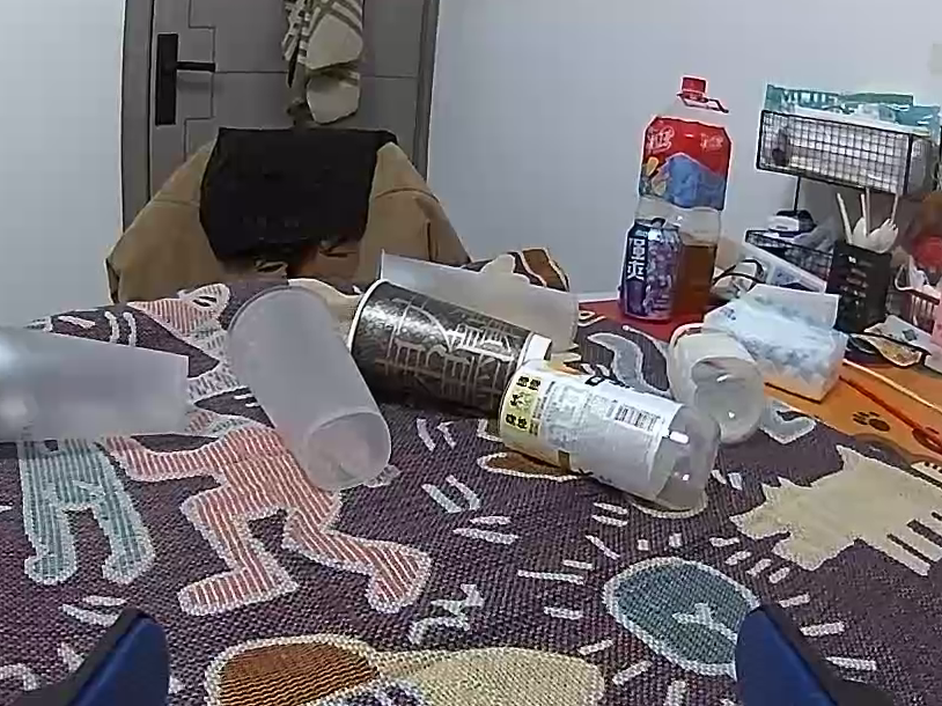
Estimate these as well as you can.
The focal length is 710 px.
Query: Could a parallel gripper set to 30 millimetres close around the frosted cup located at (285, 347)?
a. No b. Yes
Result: a. No
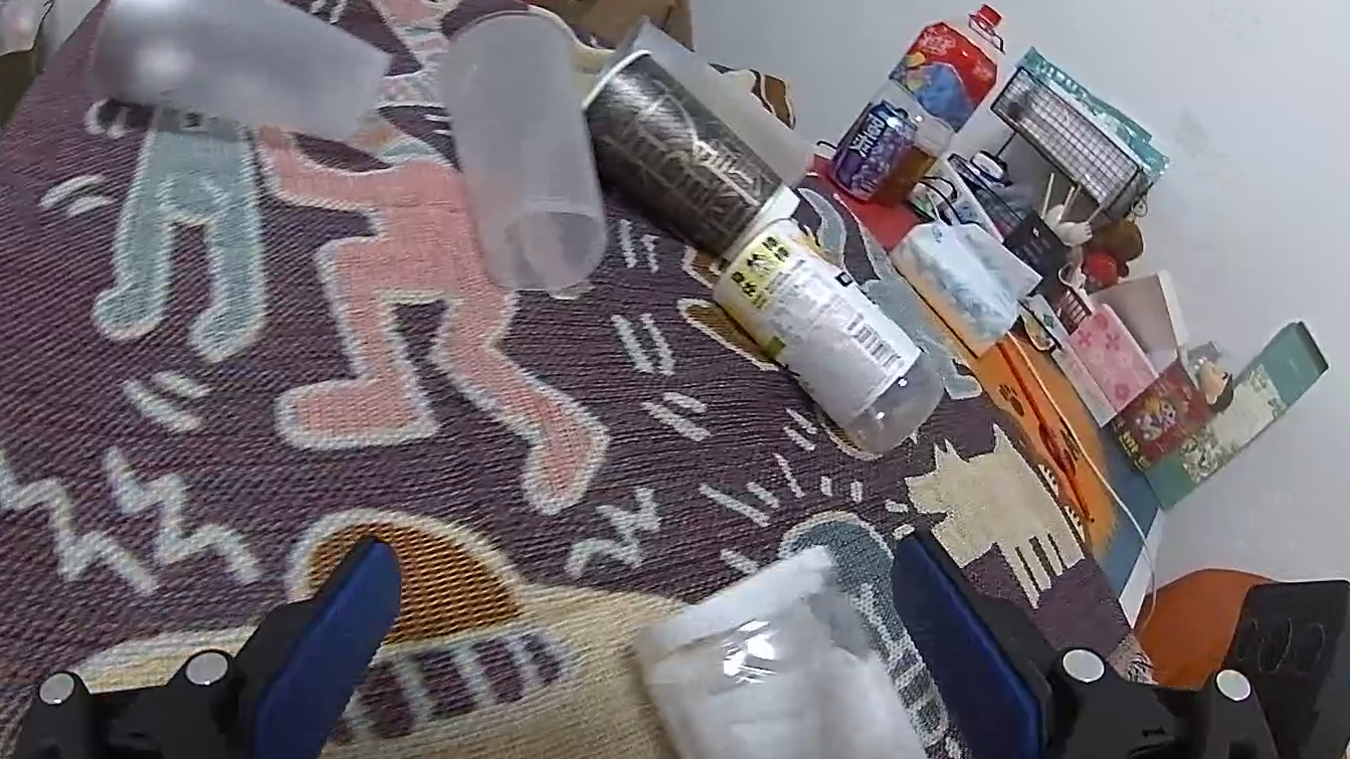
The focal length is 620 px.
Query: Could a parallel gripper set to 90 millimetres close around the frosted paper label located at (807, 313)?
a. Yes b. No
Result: a. Yes
